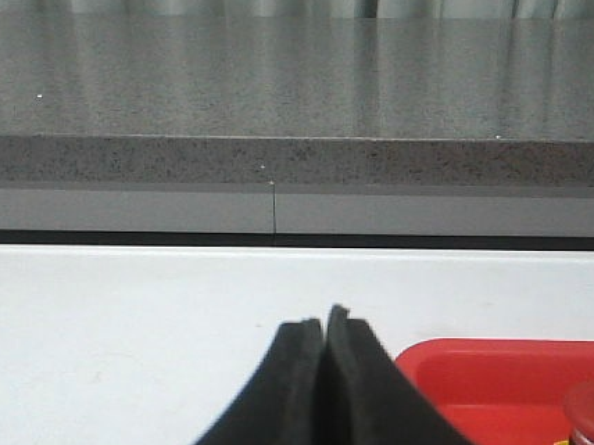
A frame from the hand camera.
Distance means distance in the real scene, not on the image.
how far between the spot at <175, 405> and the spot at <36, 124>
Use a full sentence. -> The spot at <36, 124> lies at a distance from the spot at <175, 405> of about 28.8 centimeters.
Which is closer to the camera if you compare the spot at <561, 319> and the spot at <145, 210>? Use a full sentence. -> Between the spot at <561, 319> and the spot at <145, 210>, the one that comes first in depth is the spot at <561, 319>.
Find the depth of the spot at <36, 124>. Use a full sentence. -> The camera's distance to the spot at <36, 124> comes out to 56.4 centimeters.
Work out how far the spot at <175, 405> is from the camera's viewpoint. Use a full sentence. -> In camera coordinates, the spot at <175, 405> has a depth of 39.6 centimeters.
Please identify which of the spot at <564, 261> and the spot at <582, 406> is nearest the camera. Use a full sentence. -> Of the two, the spot at <564, 261> and the spot at <582, 406>, the one nearest the camera is the spot at <582, 406>.
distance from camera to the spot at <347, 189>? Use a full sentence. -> The spot at <347, 189> appears at a camera distance of 55.5 centimeters.
